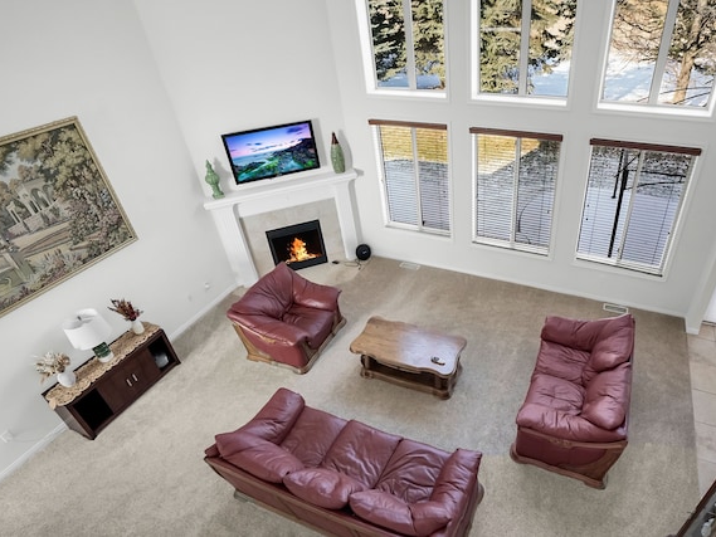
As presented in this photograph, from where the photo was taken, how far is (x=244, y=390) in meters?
5.53

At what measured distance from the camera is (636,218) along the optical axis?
17.8 feet

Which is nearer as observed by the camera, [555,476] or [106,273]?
[555,476]

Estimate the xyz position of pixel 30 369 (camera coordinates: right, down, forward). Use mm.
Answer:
(-3479, 1070, 4974)

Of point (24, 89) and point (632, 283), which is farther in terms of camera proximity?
point (632, 283)

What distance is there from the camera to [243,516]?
13.9ft

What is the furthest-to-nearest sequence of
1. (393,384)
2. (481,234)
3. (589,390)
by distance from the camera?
(481,234), (393,384), (589,390)

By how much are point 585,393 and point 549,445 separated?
0.65m

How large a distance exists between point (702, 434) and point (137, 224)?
6.46 metres

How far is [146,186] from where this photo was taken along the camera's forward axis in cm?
583

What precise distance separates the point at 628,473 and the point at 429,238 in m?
3.79

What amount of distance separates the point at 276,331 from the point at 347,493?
94.3 inches

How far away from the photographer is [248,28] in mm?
5643

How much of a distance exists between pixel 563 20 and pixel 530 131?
44.2 inches

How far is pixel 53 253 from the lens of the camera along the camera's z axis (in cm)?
503

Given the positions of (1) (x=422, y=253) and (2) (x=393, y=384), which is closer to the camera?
(2) (x=393, y=384)

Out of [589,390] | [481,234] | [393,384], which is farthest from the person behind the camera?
[481,234]

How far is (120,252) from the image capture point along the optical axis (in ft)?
18.6

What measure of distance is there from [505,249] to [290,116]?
341 cm

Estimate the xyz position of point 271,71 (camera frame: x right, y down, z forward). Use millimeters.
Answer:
(-1097, -2497, 5925)

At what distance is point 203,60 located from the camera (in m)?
5.78

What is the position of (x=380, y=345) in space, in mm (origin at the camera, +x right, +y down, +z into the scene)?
(248, 842, 5146)

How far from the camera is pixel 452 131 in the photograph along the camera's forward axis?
5805mm
